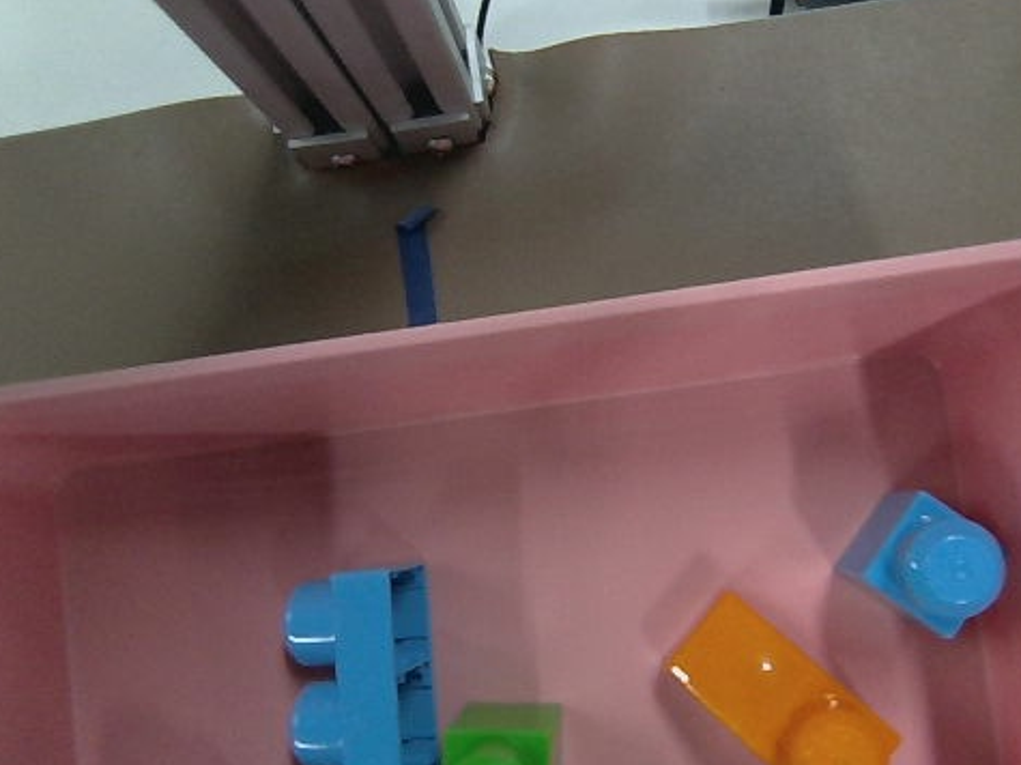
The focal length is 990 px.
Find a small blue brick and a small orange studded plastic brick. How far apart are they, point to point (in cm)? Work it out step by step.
Small blue brick: at (916, 551), depth ≈ 27.0 cm
Small orange studded plastic brick: at (783, 705), depth ≈ 28.4 cm
Offset across the image ≈ 5.7 cm
Depth offset = 28.4 − 27.0 = 1.4 cm
Total distance = √(offset across the image² + depth offset²) = √(5.7² + 1.4²) = 5.9 cm
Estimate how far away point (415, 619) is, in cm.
32.2
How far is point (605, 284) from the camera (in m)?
0.34
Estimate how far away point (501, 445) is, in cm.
33.4
